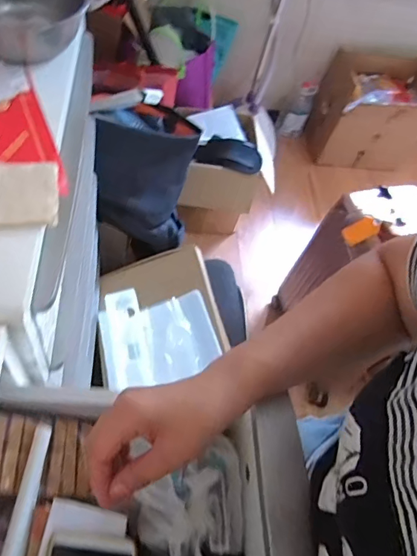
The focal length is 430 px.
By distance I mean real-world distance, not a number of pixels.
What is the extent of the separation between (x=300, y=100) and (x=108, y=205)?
46.04 inches

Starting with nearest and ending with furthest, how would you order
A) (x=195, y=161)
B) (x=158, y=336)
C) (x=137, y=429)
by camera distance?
(x=137, y=429)
(x=158, y=336)
(x=195, y=161)

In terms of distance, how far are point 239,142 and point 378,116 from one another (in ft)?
2.25

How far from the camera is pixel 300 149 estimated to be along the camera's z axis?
2013 mm

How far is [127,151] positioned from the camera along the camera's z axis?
1067 mm

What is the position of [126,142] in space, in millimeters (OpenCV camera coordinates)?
(-220, -351, 1054)

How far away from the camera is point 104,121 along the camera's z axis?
1.00m

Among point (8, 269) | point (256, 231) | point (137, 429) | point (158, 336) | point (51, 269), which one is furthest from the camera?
point (256, 231)

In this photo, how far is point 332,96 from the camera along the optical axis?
1.89 metres

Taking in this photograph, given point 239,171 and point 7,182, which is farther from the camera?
point 239,171

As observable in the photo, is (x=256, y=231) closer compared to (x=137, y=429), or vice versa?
(x=137, y=429)

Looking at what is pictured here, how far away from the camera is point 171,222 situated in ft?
4.16

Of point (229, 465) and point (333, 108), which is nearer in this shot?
point (229, 465)

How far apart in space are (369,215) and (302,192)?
0.87 m

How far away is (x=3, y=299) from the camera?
0.42 meters

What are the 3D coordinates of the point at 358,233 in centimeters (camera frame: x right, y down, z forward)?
(34.0, -11.8, 110.3)

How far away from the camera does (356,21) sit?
66.44 inches

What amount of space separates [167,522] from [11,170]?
1.291ft

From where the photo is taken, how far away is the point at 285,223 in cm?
188.6

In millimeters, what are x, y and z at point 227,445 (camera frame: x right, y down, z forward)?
(11, 158, 447)

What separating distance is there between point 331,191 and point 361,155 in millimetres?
192

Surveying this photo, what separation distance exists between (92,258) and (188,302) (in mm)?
281

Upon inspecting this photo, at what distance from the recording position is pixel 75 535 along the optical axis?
1.256 ft
